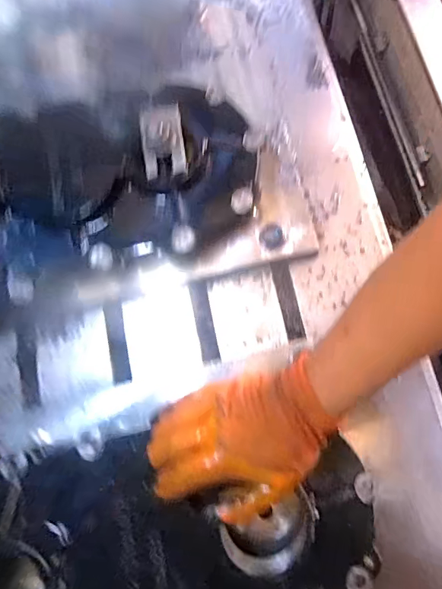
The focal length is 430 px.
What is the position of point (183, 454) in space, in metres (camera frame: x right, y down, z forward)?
(-0.024, 0.126, 0.369)

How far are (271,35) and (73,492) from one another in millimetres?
595

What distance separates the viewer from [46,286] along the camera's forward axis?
491 millimetres

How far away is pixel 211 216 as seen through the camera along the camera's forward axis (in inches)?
19.14

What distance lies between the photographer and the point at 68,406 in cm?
51.3

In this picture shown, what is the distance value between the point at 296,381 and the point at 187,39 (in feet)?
1.506

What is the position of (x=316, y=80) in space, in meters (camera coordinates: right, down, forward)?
(0.134, -0.296, 0.549)

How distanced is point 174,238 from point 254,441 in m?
0.234

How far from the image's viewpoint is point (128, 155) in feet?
1.548

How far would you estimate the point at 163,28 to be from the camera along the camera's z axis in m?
0.545

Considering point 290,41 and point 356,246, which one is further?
point 290,41

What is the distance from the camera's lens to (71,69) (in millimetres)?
572

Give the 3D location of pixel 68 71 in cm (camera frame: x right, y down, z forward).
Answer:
(-19.4, -29.7, 57.2)

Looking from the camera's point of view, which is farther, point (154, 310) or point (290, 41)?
point (290, 41)

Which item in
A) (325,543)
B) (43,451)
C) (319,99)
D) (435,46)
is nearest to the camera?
(325,543)

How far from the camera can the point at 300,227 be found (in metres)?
0.489

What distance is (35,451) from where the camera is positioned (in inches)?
17.50

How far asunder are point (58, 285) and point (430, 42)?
1.212 meters

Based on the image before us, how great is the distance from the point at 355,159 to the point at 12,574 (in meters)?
0.633

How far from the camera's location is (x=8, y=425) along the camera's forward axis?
49.7cm

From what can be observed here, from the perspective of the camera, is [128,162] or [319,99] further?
[319,99]

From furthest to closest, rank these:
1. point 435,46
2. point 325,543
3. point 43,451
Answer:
point 435,46
point 43,451
point 325,543

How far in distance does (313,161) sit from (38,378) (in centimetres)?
41.6
